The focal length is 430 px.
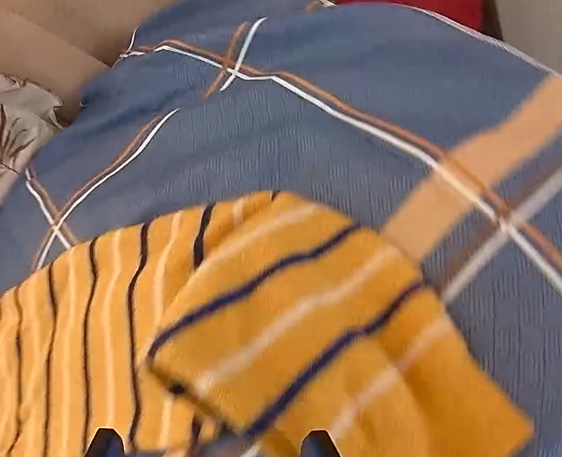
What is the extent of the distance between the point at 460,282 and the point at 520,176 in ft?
0.21

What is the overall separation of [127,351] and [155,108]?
208mm

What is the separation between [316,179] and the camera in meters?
0.23

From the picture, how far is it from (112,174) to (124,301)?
0.12 m

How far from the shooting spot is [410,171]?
0.21 meters

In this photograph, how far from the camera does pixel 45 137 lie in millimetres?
447

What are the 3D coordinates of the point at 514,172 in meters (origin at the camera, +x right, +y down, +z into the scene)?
(0.113, -0.032, 0.188)

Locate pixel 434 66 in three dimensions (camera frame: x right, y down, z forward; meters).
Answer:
(0.095, -0.102, 0.241)

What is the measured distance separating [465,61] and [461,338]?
0.17 meters

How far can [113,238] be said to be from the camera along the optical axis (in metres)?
0.28

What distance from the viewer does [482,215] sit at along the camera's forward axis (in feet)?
0.61

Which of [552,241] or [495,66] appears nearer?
[552,241]

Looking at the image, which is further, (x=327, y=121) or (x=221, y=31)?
(x=221, y=31)

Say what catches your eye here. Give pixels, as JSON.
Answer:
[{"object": "sleeve", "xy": [330, 326]}]

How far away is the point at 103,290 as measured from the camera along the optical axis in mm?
261

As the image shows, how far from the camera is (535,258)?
165mm

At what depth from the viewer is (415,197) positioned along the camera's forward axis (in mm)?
204
